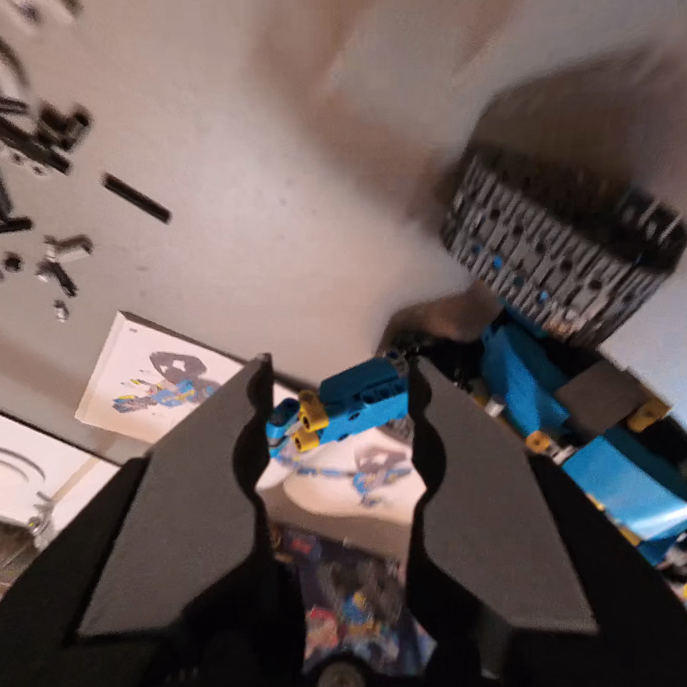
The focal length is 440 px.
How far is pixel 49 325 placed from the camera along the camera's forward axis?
0.28m

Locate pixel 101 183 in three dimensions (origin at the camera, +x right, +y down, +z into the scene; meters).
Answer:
(-0.111, -0.069, 0.217)

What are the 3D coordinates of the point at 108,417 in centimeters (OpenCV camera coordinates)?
(-18.0, 6.2, 33.5)

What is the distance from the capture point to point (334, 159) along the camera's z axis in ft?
0.71

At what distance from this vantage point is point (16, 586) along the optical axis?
62 millimetres

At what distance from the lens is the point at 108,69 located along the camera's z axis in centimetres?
19.0

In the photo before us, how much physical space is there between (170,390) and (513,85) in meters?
0.27

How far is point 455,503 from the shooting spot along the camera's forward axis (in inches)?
3.06

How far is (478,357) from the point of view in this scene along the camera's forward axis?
0.22 metres

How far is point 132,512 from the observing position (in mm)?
75

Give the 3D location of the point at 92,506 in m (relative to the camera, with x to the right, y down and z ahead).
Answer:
(-0.046, 0.031, 0.077)

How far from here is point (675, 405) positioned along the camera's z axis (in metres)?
0.36

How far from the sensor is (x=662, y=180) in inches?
9.10
